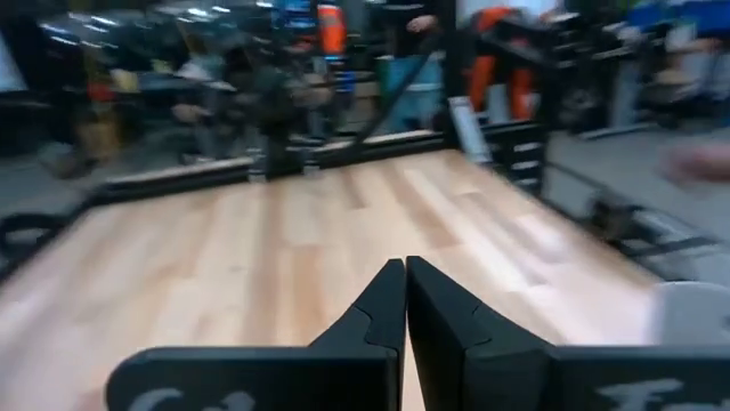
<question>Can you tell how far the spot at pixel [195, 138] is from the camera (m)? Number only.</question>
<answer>2.52</answer>
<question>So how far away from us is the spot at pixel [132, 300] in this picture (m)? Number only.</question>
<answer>0.41</answer>
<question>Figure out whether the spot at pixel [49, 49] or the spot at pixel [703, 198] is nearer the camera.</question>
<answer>spot at pixel [703, 198]</answer>
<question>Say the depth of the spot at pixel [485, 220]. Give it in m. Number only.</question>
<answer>0.50</answer>
